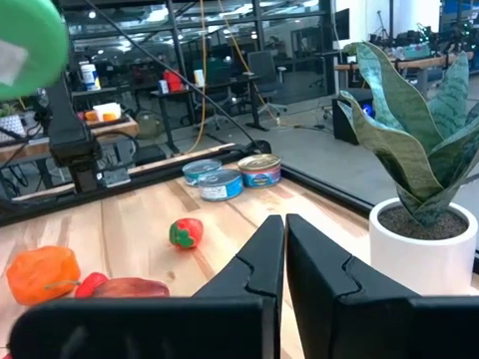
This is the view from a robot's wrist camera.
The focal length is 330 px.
How far away is the green bottle at (4, 46) from the hand's fingertips?
[A] 2.0 in
[B] 6.6 in
[C] 3.6 in

[B]

Sideways move to line up with the orange pepper at (42, 271), please.
[A] 10.2 in left
[B] 10.2 in right

[A]

How far is the orange pepper at (42, 271) in front of your fingers, counting only the gripper's forward direction?
[A] 8.3 in
[B] 18.1 in

[A]

Lateral offset, tool tip to the strawberry at (186, 231)?
[A] 4.4 in left
[B] 4.4 in right

[A]

Check the wrist cam and decide if the hand goes up or down to aim at the orange pepper at (42, 271).
[A] up
[B] down

[B]

How much further along its pointing direction must the tool tip go to reach the level of the strawberry at (186, 231)?
[A] 5.4 in
[B] 2.5 in
[C] 11.6 in

[C]

